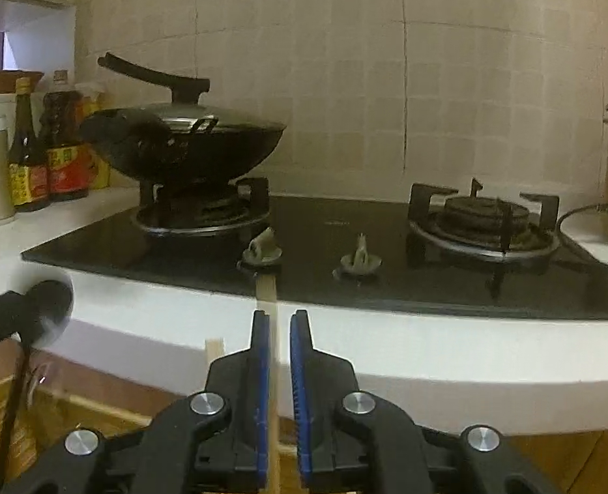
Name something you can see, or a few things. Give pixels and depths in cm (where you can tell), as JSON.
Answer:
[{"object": "lidded wok", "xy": [184, 145], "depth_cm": 45.2}, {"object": "wooden chopstick", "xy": [270, 423]}, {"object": "white counter", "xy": [509, 360], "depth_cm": 25.6}, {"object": "spoon", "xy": [46, 304]}, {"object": "black gas hob", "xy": [412, 261], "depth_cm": 43.3}]

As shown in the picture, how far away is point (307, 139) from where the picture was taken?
81.4cm

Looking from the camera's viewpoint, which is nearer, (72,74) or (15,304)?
(15,304)

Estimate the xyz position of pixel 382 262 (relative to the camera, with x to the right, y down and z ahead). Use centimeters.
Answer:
(8.4, 1.7, 42.6)

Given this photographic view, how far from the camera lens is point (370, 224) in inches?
22.46

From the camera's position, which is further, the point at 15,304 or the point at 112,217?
the point at 112,217

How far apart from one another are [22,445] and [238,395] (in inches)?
6.32

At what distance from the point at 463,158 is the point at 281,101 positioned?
1.296 feet

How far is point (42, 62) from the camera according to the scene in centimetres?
85.3

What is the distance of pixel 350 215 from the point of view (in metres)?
0.626

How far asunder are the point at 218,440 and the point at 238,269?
33.8 cm

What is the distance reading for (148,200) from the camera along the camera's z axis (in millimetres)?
631

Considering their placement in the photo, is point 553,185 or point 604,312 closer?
point 604,312

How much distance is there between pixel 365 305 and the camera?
1.118 feet

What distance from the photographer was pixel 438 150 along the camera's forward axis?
762 millimetres

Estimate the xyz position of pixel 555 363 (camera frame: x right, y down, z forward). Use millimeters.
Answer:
(186, 87, 245)

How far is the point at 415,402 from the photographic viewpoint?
0.253m

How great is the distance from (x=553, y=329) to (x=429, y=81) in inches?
23.27
